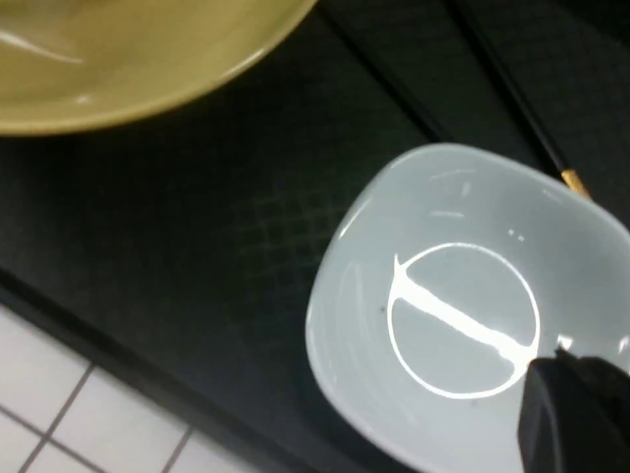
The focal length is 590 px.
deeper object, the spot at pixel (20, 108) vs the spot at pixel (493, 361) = spot at pixel (493, 361)
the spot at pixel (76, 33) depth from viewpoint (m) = 0.28
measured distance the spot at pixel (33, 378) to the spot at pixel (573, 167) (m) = 0.26
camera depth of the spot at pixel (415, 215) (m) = 0.25
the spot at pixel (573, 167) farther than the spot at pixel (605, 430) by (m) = 0.20
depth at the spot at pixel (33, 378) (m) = 0.25
